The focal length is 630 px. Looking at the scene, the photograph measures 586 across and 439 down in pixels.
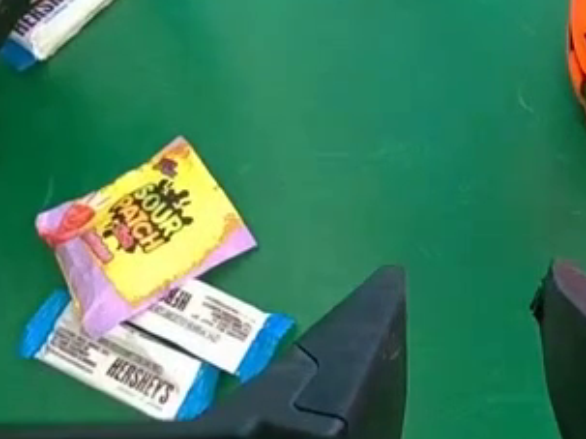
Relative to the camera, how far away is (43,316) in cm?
31.9

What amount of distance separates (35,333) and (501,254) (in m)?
0.217

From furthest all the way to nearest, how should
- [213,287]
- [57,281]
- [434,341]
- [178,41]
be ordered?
[178,41]
[57,281]
[213,287]
[434,341]

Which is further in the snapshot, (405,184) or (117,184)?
(117,184)

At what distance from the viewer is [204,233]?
315 millimetres

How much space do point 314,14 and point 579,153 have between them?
0.555 ft

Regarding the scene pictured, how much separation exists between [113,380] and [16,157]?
138 millimetres

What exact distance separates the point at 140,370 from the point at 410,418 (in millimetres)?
119

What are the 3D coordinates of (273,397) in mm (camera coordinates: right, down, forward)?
(-2, 17, 63)

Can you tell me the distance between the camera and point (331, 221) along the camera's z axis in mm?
309

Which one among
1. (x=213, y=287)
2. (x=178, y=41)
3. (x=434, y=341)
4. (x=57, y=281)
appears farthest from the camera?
(x=178, y=41)

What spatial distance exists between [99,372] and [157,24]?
0.643ft

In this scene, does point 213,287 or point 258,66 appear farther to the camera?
point 258,66

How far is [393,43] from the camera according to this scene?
0.341 metres

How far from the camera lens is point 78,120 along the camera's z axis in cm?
36.1

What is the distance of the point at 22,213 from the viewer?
346mm

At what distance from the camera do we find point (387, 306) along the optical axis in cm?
8.4

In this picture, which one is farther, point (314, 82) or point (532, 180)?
point (314, 82)

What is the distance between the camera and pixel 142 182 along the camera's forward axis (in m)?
0.334

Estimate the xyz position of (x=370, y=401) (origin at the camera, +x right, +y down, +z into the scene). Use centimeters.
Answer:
(0.8, 1.9, 6.6)

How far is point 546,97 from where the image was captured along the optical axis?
0.309 meters

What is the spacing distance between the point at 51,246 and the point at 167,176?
0.064 metres

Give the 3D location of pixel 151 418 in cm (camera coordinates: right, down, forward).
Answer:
(-5.8, 8.5, 29.1)
